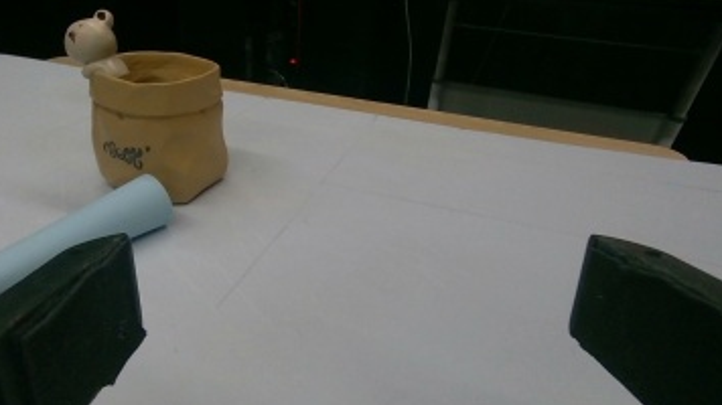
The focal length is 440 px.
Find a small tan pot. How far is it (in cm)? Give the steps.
Position in the image: (157, 122)
Edge pixels: (92, 133), (221, 122)
Span in pixels = √((221 - 92)² + (133 - 122)²) = 129 px
Actual span ≈ 7.9 cm
Distance from the camera = focal length × actual span / span in pixels = 440 × 7.9 / 129 = 26.9 cm
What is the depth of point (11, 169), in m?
0.313
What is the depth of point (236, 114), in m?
0.414
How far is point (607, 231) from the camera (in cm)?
27.7
